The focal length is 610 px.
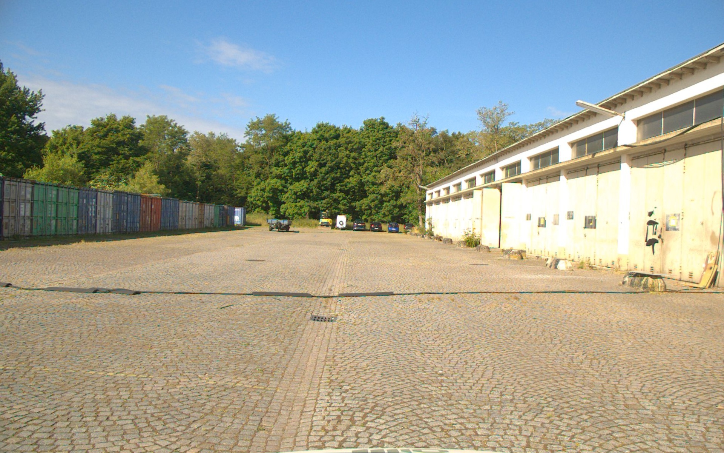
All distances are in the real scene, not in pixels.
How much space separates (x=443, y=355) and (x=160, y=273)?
11.0 metres

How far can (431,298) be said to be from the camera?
1238cm

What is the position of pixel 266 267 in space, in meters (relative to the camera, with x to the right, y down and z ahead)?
(-3.22, 1.35, 19.27)

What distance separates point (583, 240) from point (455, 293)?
12.7 m

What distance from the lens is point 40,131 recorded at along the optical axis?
201 feet

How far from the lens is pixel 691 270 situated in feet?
54.1

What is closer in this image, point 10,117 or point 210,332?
point 210,332

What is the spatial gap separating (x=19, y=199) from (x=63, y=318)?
20.5m

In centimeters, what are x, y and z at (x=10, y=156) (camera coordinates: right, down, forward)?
(-3361, -598, 5721)

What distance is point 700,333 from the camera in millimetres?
8606

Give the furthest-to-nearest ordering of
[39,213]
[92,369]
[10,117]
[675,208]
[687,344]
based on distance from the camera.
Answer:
1. [10,117]
2. [39,213]
3. [675,208]
4. [687,344]
5. [92,369]

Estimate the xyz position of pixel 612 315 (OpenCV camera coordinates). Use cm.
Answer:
(415, 150, 1032)

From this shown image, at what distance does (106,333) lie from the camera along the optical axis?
8003 mm

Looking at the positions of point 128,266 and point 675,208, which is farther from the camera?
point 128,266

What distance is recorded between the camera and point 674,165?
1755cm

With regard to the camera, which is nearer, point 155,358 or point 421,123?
point 155,358

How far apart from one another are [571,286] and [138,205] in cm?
3428

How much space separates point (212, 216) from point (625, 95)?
175 feet

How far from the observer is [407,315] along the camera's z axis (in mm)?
10404

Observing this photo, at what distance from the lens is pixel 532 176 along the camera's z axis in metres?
30.8

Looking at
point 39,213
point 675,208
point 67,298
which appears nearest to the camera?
point 67,298

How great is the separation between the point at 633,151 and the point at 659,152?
1.50 metres

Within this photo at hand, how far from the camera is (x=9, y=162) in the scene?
58.3 metres
